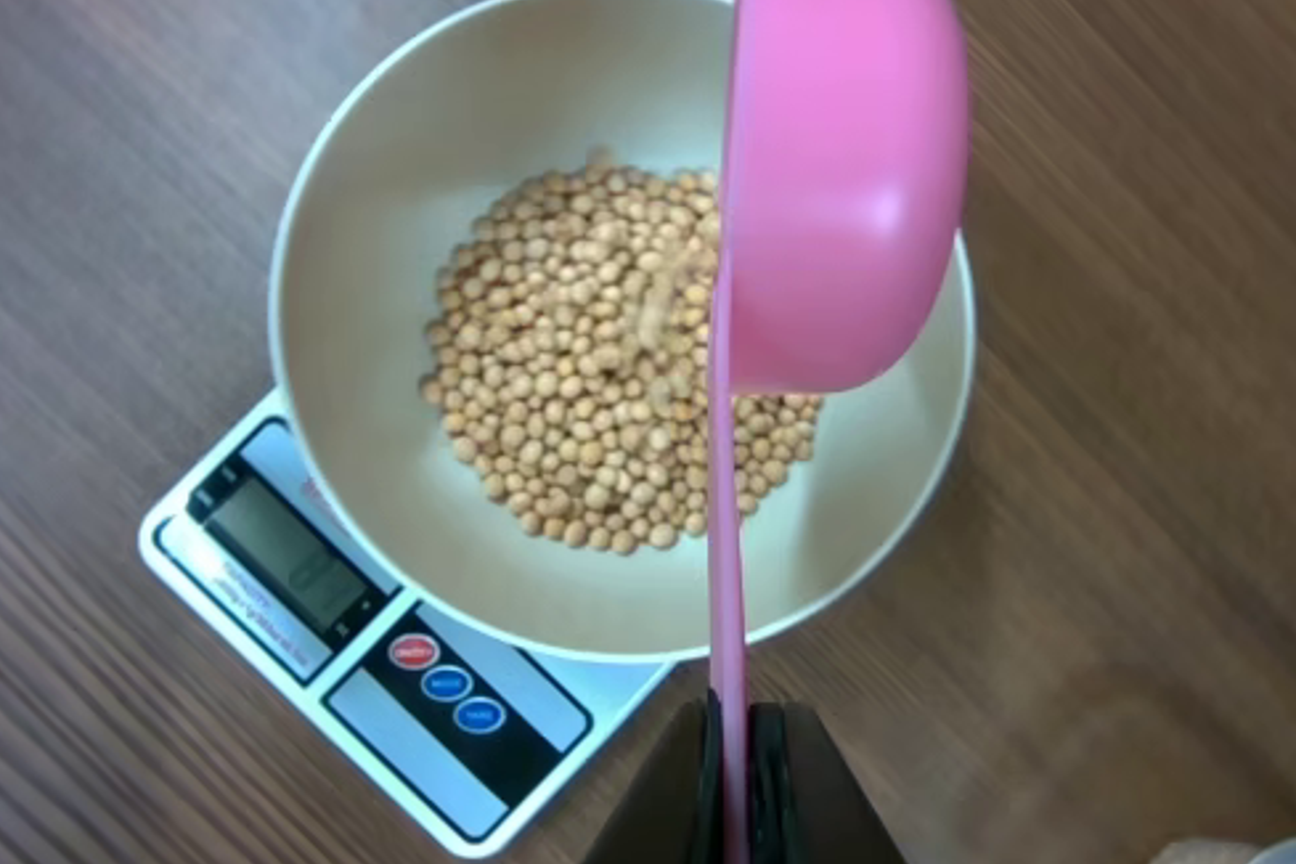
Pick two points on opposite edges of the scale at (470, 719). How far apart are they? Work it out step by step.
True size ~ 15.3 cm
Edge pixels: (215, 447), (577, 773)
Size in the image = sqrt((577 - 215)**2 + (773 - 447)**2) = 487 px
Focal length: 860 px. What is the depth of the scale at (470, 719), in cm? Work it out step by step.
Depth = focal length * true size / size in the image = 860 * 15.3 / 487 = 27.0 cm
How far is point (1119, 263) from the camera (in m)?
0.339
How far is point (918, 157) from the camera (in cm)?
11.1
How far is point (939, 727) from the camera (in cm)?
30.8
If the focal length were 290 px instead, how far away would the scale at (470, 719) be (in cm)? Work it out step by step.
Depth = focal length * true size / size in the image = 290 * 15.3 / 487 = 9.1 cm
